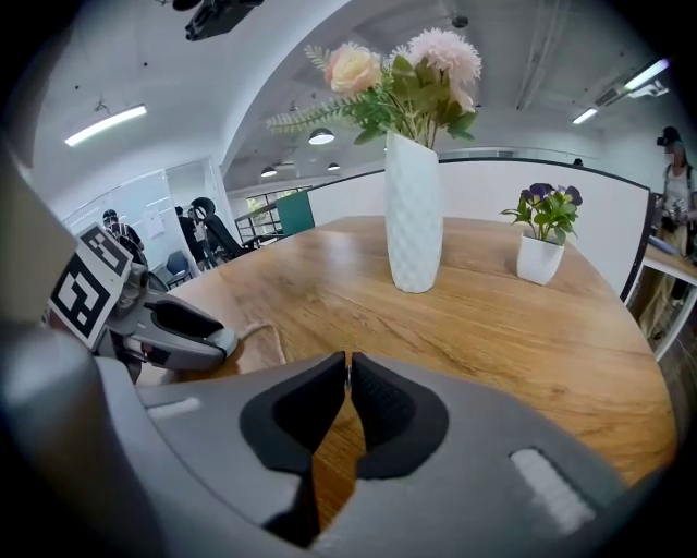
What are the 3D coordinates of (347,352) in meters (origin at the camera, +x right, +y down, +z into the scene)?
(-0.001, 0.077, 0.150)

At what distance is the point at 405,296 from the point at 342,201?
85.9 centimetres

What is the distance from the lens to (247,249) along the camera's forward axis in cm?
150.5

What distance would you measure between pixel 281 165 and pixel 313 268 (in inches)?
228.05

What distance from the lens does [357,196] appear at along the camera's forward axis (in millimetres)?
846

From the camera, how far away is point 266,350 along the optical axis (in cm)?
16.2

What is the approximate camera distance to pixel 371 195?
0.789m

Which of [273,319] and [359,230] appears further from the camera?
[359,230]

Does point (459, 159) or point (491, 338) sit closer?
point (491, 338)

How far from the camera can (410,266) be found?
19.4 centimetres

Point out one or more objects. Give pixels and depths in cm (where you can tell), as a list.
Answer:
- wooden table (523,316)
- tape (265,324): 20.2 cm

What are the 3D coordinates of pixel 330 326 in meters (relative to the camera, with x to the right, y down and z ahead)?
(-0.021, 0.061, 0.184)

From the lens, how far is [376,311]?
0.641 feet

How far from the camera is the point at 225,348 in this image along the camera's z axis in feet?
0.515

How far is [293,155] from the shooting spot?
457.9 cm

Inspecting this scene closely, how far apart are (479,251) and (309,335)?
354 mm

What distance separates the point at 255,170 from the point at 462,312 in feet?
19.523

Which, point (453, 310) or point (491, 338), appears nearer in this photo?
point (491, 338)
